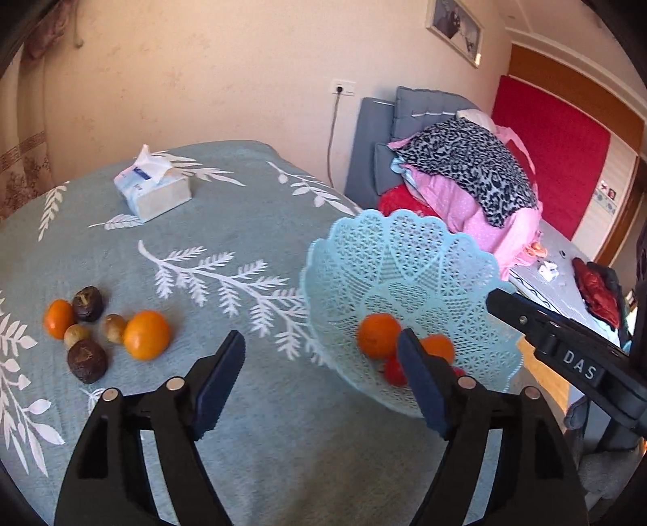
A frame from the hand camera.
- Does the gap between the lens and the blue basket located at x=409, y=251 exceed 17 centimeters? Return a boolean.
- true
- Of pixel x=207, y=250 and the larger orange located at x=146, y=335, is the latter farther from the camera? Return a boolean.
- false
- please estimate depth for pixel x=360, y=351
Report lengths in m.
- 0.199 meters
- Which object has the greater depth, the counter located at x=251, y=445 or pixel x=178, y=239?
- pixel x=178, y=239
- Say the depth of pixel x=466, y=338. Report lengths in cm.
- 21.4 centimeters
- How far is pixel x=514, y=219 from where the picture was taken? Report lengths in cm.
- 86.9 centimeters
